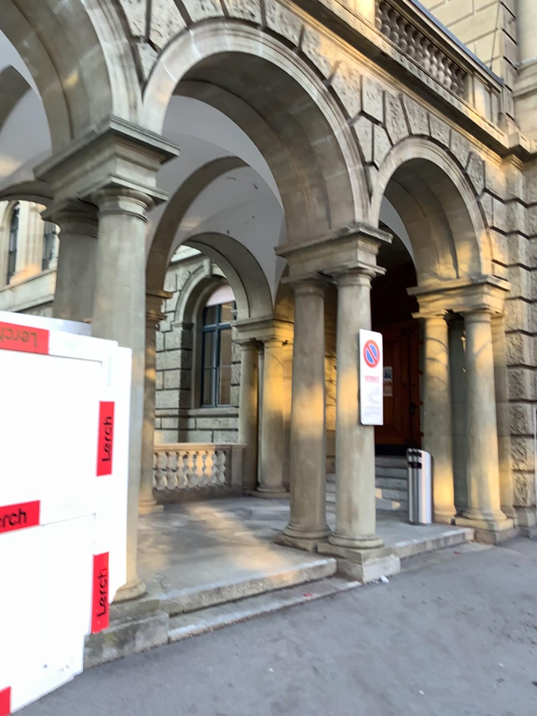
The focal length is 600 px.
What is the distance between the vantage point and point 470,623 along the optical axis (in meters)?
4.57

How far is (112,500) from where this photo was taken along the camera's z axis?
13.3 ft

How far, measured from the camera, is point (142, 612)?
417 cm

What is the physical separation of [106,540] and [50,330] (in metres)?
1.47

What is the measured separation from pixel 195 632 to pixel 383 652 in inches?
52.6

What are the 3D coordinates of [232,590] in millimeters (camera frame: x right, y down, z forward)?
(-288, 1958, 4855)

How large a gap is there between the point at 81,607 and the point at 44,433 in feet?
3.88

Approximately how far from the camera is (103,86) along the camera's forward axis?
4.56m

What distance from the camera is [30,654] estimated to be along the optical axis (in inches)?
134

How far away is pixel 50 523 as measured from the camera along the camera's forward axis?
355 centimetres

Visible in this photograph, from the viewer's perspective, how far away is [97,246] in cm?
450

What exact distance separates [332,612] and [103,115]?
170 inches

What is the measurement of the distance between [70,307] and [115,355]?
957 millimetres

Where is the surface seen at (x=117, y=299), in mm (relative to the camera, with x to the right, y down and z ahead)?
(-1095, -372, 4348)

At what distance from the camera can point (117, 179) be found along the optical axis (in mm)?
4453

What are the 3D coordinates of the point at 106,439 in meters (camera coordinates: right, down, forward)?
(-1.08, 0.60, 4.00)

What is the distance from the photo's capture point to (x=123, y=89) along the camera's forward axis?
15.0 feet
